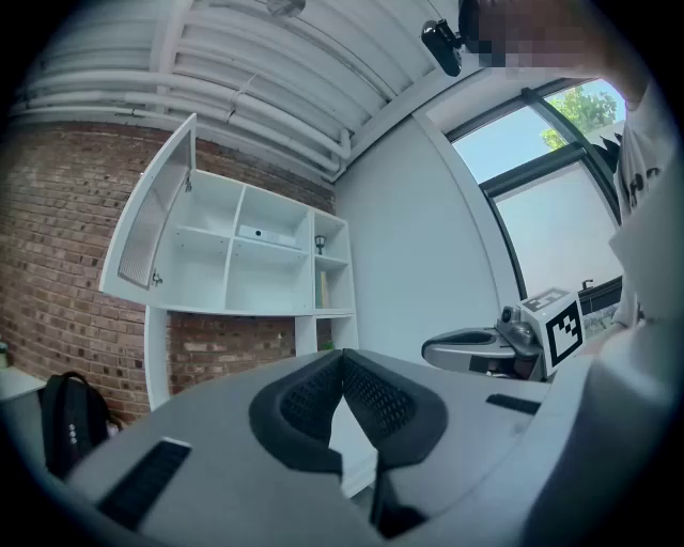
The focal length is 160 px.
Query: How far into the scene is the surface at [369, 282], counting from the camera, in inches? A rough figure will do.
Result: 46 inches
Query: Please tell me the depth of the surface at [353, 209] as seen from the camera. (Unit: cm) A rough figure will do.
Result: 143 centimeters
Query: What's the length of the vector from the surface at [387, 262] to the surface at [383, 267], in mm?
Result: 48 millimeters
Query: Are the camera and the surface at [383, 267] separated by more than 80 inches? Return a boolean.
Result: False
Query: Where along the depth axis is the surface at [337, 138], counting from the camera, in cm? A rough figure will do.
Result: 141 centimeters
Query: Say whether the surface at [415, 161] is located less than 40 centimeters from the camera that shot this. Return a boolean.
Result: False
